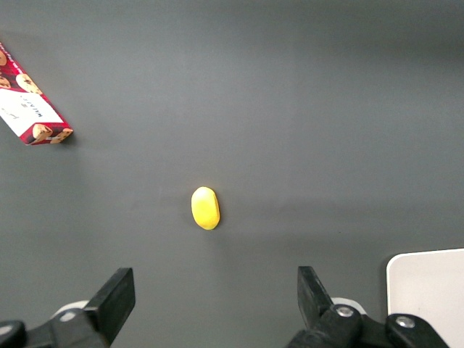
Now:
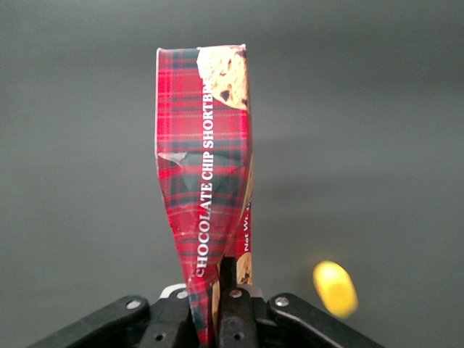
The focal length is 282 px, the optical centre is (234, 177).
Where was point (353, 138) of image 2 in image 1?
[220, 81]
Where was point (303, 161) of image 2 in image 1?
[180, 95]
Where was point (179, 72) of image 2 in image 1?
out of view
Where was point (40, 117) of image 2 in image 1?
out of view
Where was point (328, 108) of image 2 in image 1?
[202, 55]
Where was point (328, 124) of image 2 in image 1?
[201, 68]
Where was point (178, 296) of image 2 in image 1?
on the gripper
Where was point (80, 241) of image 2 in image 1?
[5, 140]
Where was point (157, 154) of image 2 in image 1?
out of view
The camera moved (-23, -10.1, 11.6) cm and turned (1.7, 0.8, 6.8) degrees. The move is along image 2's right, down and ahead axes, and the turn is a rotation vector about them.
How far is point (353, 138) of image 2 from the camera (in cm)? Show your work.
Match in image 1: (220, 81)
Lens distortion: small
Corrected for the turn = (220, 81) rotated by (-1.7, -0.8, -6.8) degrees = (206, 93)
Parallax in x = 206 - 353 = -147 px
Pixels from centre = 206 - 234 = -28 px
Depth = (focal length * move right - pixels from centre * move ahead) / parallax = (282 * (-23) - (-28) * 11.6) / (-147) = (-6486 - (-324.8)) / (-147) = -6161.2 / (-147) = 41.9 cm
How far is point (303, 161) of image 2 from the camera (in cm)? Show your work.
Match in image 1: (180, 95)
Lens distortion: small
Corrected for the turn = (180, 95) rotated by (-1.7, -0.8, -6.8) degrees = (168, 111)
Parallax in x = 168 - 303 = -135 px
Pixels from centre = 168 - 234 = -66 px
Depth = (focal length * move right - pixels from centre * move ahead) / parallax = (282 * (-23) - (-66) * 11.6) / (-135) = (-6486 - (-765.6)) / (-135) = -5720.4 / (-135) = 42.4 cm
